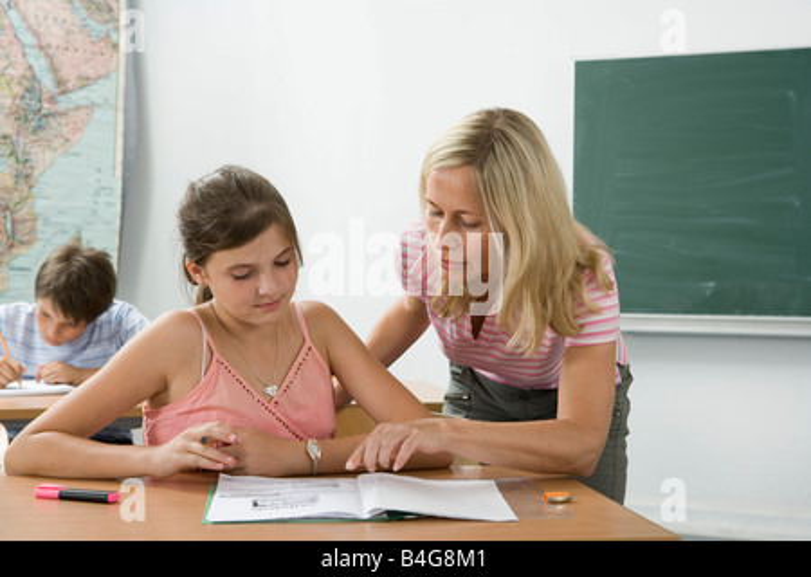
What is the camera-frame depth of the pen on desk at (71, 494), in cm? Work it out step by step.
Edge pixels: (34, 490), (119, 497)
Actual span across the view ~ 11.6 cm
Apparent span = sqrt((119 - 34)**2 + (497 - 490)**2) = 85 px
Focal length ~ 880 px
Depth = focal length * actual span / apparent span = 880 * 11.6 / 85 = 120.1 cm
